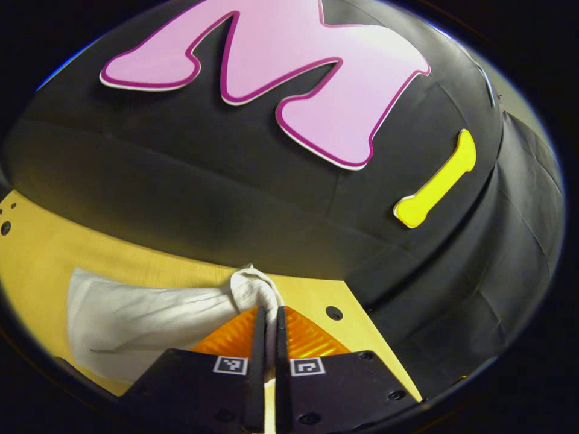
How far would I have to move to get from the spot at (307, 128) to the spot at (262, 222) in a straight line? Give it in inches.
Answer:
About 5.9 in.
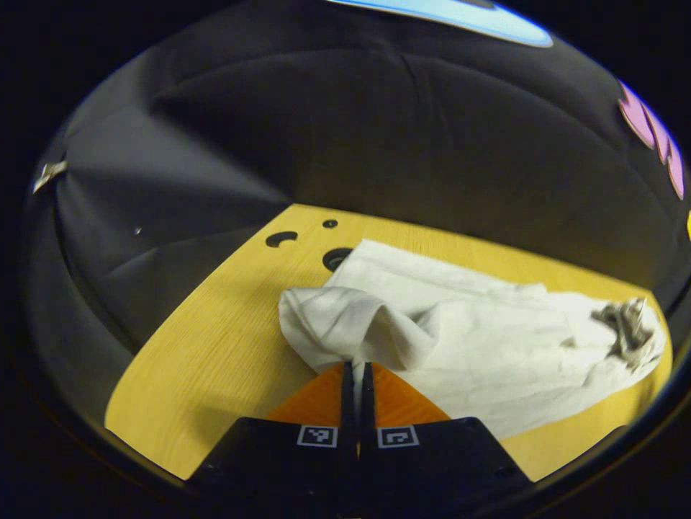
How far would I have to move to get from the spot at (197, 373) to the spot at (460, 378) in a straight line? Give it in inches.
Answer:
About 8.1 in.
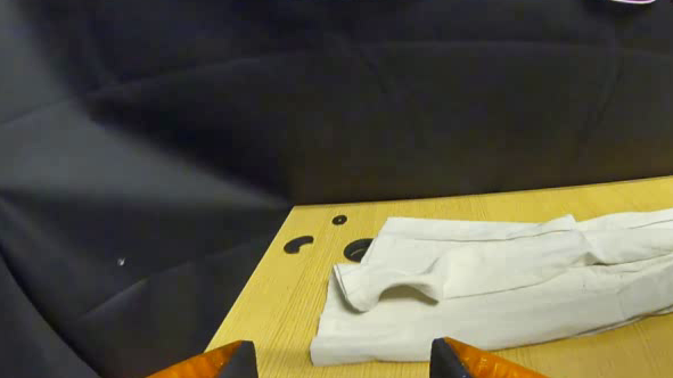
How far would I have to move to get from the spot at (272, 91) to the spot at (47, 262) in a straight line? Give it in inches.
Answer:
About 17.4 in.
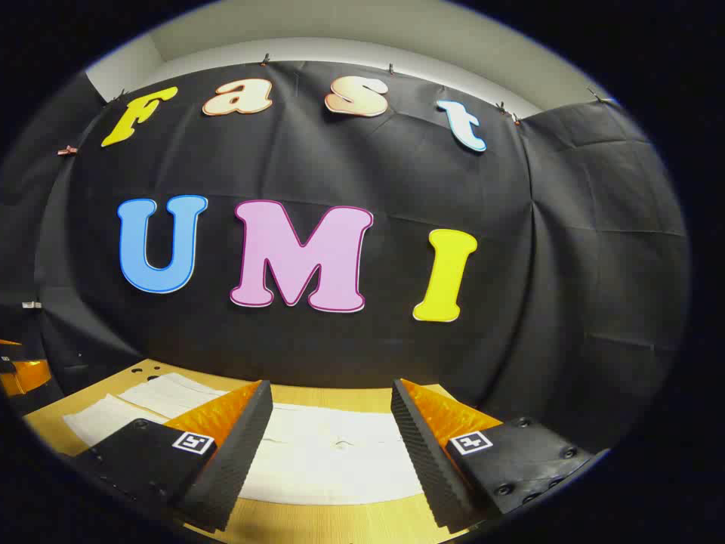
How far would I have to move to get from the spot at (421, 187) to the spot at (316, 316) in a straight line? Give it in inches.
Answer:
About 19.1 in.
